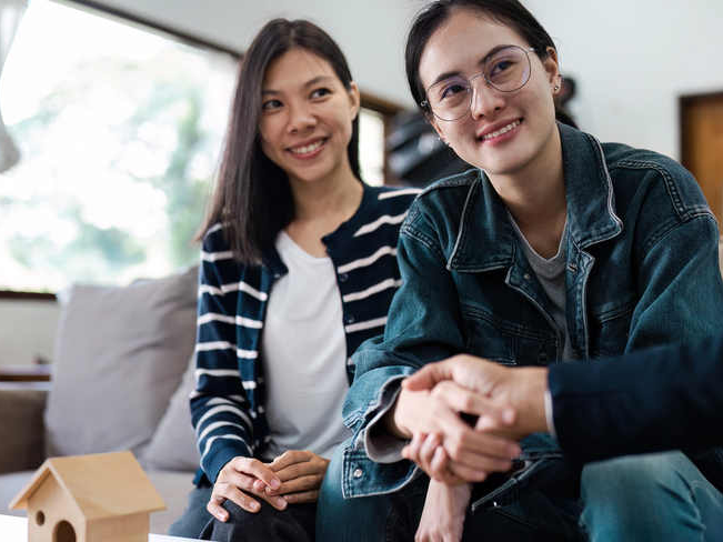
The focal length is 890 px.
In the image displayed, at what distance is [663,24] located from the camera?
5.65m

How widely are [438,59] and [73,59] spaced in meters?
3.09

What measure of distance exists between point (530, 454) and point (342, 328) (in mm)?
672

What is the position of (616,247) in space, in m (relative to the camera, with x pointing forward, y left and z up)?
(1.15, -0.33, 0.03)

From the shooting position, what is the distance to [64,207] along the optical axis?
3963 mm

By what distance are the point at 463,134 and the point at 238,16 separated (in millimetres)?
3709

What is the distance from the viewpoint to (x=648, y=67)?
5.68m

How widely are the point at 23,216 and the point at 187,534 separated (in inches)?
109

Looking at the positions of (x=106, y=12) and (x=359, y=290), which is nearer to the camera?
(x=359, y=290)

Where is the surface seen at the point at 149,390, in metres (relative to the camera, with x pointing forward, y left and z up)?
(2.11, 0.49, -0.28)

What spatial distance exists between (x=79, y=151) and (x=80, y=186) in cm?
15

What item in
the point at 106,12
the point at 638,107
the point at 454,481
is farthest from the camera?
the point at 638,107

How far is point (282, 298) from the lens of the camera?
65.0 inches

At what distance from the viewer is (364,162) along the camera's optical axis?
5.90 m

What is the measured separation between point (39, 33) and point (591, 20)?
3596 mm

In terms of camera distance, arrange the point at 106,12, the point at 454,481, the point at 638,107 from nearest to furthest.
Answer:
1. the point at 454,481
2. the point at 106,12
3. the point at 638,107

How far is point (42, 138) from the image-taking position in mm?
3868

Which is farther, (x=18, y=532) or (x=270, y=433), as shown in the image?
(x=270, y=433)

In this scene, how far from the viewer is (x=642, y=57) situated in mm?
5701

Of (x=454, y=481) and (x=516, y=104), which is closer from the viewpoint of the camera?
(x=454, y=481)

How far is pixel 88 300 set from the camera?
7.50 feet

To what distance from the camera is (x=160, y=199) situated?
441 centimetres

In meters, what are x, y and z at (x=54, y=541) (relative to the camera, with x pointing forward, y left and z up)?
(0.87, 0.30, -0.26)
